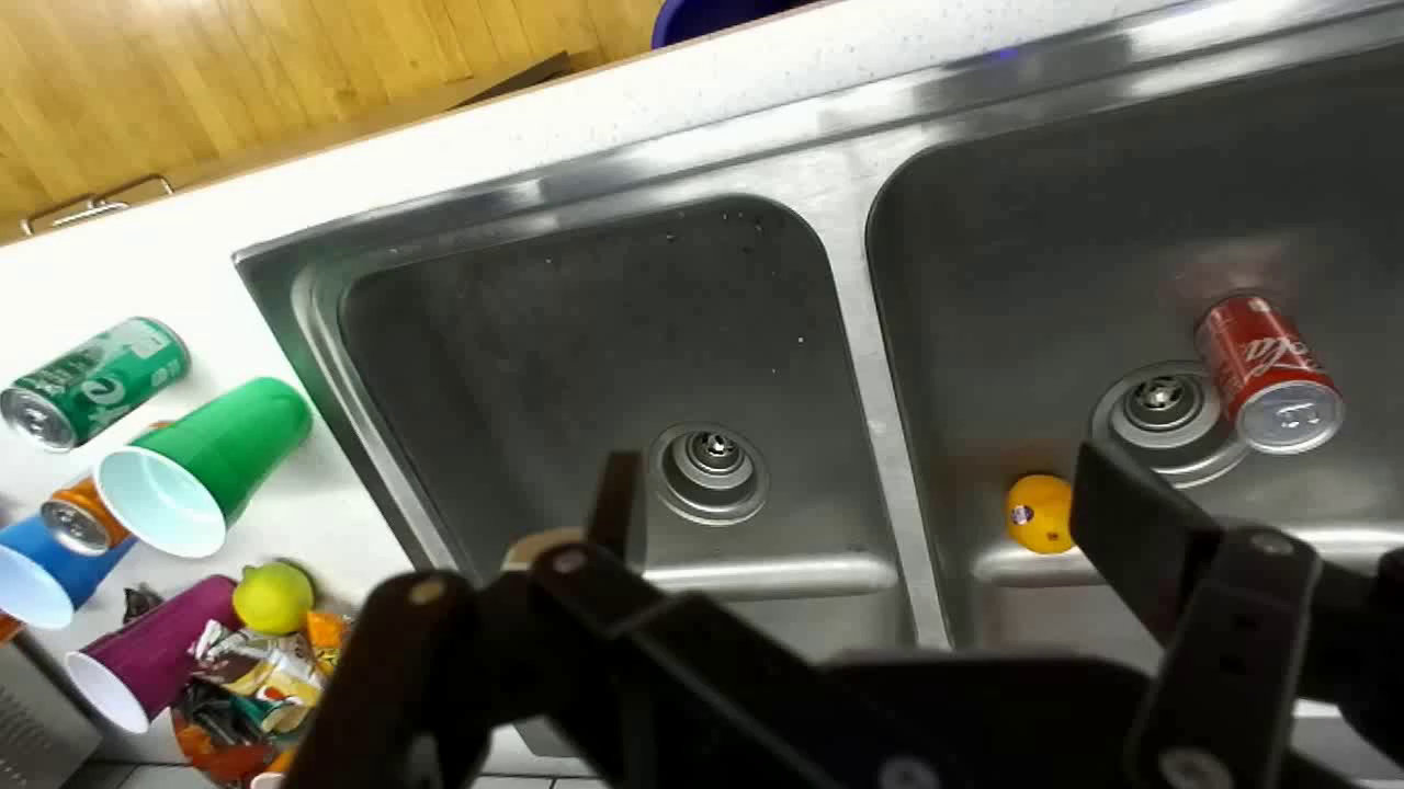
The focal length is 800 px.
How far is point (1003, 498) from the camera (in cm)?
66.5
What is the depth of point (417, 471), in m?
0.632
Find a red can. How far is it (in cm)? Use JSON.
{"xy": [1267, 367], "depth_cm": 47.8}
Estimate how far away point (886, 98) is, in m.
0.402
